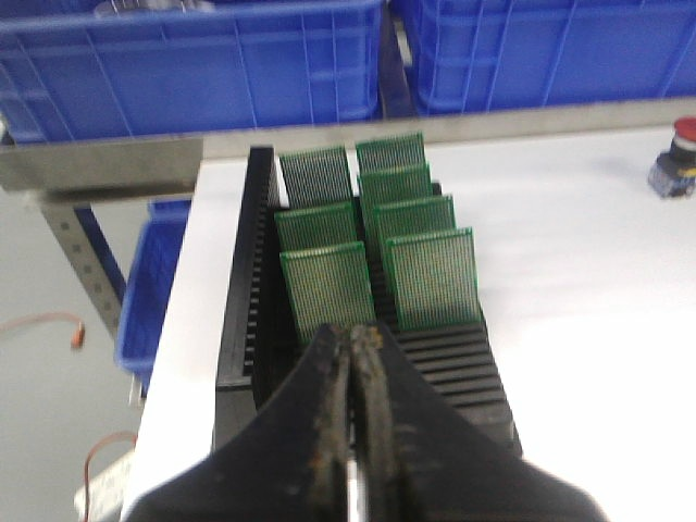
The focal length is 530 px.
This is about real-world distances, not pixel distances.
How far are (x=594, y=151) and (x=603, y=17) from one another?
5.57 inches

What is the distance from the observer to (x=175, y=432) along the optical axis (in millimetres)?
376

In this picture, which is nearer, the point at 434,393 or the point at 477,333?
the point at 434,393

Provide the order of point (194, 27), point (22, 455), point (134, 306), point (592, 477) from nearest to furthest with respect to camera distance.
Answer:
point (592, 477), point (194, 27), point (134, 306), point (22, 455)

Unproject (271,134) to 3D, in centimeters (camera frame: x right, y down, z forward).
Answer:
(-8.8, -11.6, 60.5)

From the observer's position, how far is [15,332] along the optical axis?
1.387 meters

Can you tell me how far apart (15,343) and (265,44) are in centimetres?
121.7

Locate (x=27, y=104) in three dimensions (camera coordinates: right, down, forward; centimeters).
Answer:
(-33.3, -13.7, 55.8)

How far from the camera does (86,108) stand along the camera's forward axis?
1.870ft

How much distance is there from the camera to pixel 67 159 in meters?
0.608

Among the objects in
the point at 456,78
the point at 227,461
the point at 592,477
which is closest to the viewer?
the point at 227,461

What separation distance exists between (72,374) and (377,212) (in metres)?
1.169

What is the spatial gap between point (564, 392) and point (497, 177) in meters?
0.258

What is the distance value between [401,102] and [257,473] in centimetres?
60.1

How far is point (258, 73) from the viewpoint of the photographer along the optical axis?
1.815 ft

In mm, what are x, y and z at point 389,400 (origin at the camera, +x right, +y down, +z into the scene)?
(6, 26, 84)

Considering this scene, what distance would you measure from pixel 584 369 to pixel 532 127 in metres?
0.321

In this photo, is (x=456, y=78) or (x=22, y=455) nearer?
(x=456, y=78)

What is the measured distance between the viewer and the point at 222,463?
6.5cm

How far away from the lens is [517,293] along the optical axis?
45.8cm

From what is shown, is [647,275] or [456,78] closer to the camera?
[647,275]

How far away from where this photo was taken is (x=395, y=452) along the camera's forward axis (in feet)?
0.235

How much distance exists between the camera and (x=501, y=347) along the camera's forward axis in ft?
1.372
